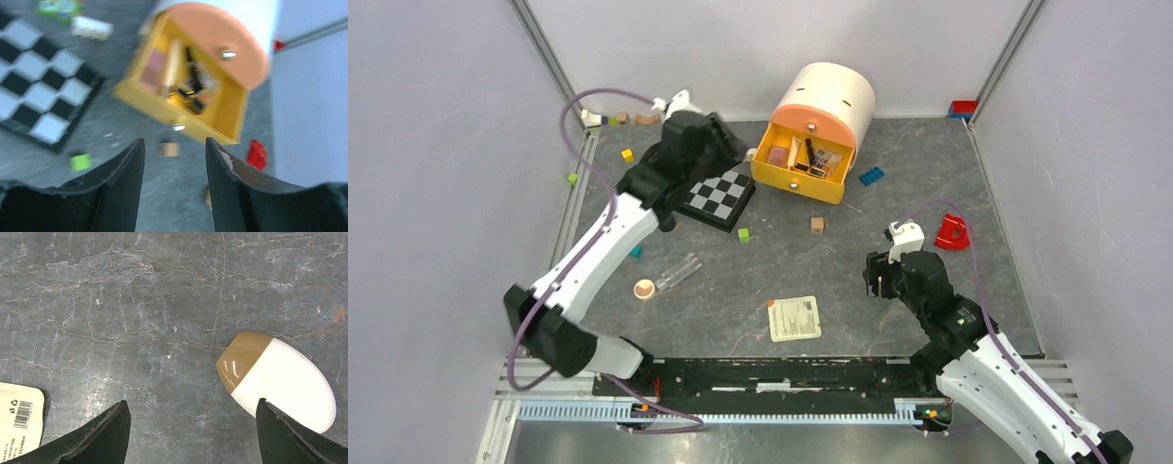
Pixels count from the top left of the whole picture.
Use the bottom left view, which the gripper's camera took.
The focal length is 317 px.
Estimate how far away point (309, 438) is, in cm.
9.7
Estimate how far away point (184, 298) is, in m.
0.273
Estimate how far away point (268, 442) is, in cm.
12.5
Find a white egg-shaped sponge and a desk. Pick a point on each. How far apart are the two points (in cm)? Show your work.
White egg-shaped sponge: at (278, 380), depth ≈ 23.8 cm
Desk: at (69, 305), depth ≈ 27.6 cm
Offset in the image plane ≈ 18.4 cm
Depth offset = 27.6 - 23.8 = 3.8 cm
Total distance = √(offset in the image plane² + depth offset²) = √(18.4² + 3.8²) = 18.8 cm
